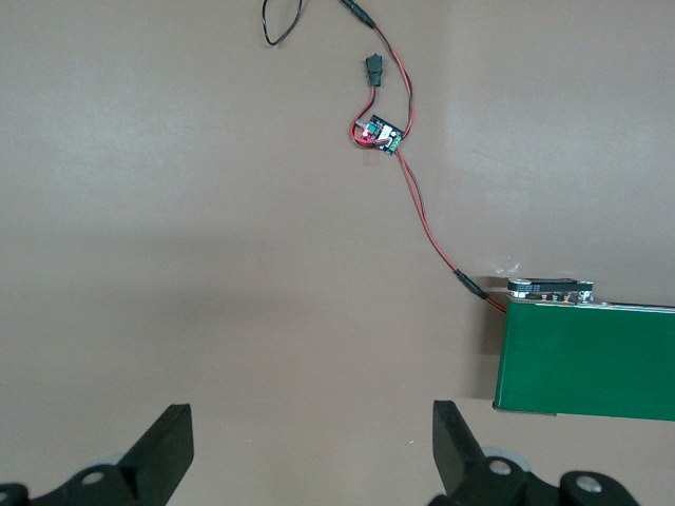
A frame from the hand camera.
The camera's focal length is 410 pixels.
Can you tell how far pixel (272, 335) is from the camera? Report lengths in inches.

About 24.0 inches.

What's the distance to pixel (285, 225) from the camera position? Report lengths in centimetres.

About 58.0 centimetres.

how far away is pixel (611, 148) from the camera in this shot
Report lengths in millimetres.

About 549 millimetres.

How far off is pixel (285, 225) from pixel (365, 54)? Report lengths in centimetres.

About 25.2 centimetres.

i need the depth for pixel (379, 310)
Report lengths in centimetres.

About 59.8 centimetres.

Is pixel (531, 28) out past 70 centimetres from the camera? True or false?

False.

